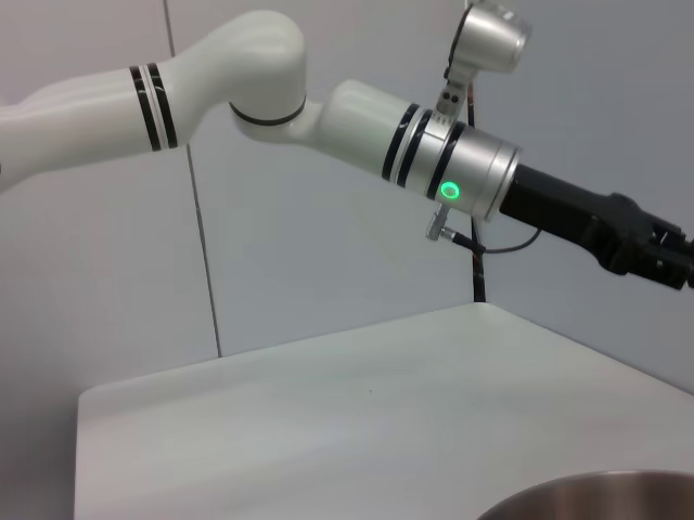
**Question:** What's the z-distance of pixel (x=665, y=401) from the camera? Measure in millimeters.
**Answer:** 679 millimeters.

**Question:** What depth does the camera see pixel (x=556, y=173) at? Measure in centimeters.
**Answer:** 80.1 centimeters.

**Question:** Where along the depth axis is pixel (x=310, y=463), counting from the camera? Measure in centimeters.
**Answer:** 62.4 centimeters.

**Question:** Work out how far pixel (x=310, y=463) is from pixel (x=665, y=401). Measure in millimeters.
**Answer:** 367 millimeters.

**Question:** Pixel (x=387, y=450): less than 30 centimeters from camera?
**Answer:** No.

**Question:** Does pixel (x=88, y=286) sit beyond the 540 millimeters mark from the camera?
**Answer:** Yes.

